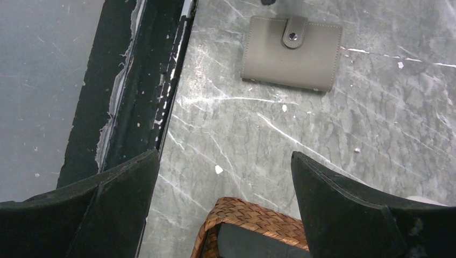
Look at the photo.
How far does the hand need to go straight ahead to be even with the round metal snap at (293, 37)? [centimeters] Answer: Around 16.1 cm.
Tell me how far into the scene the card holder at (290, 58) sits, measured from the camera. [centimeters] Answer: Around 26.0 cm.
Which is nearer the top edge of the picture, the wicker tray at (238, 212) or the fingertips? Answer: The fingertips.
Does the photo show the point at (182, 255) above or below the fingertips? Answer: Below.
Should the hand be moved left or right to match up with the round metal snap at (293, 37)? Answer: Right.
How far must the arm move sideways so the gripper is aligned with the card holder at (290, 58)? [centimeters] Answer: 7.0 cm to the right.
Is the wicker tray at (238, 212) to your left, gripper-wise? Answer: No.
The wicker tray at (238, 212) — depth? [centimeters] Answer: Around 21.9 cm.
